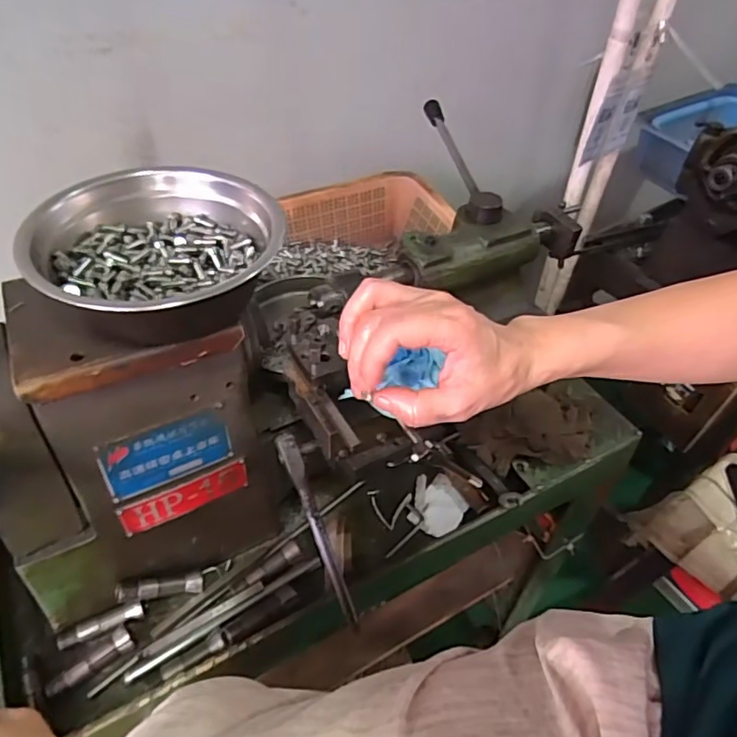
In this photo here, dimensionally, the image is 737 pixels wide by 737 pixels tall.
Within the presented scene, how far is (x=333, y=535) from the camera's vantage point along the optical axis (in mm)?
599

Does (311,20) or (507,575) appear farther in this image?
(507,575)

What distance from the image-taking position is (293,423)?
0.554 meters

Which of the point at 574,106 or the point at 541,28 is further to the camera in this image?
the point at 574,106

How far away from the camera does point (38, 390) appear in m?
0.364

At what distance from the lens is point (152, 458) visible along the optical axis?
451 mm

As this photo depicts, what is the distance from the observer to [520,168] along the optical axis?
4.084ft

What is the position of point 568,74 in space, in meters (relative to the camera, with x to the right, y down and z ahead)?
(0.394, -0.580, 1.128)

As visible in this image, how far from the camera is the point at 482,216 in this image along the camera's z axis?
0.586 m

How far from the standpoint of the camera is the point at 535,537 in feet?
2.759

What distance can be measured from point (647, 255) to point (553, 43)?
43.1cm

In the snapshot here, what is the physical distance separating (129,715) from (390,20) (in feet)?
3.148

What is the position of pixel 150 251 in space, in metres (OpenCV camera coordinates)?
(-0.165, -0.089, 0.432)

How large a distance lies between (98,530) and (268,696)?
0.659ft

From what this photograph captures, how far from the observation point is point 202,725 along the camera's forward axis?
336 millimetres

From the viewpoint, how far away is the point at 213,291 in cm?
34.7

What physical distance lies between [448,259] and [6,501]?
0.420 meters

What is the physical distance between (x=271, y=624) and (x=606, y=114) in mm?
742

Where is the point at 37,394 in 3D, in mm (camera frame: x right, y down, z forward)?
(-212, 17, 364)

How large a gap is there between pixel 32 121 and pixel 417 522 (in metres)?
0.669

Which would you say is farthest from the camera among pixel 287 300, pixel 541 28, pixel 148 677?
pixel 541 28

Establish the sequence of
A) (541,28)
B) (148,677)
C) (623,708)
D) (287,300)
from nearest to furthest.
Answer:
1. (623,708)
2. (148,677)
3. (287,300)
4. (541,28)

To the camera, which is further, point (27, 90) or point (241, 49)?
point (241, 49)
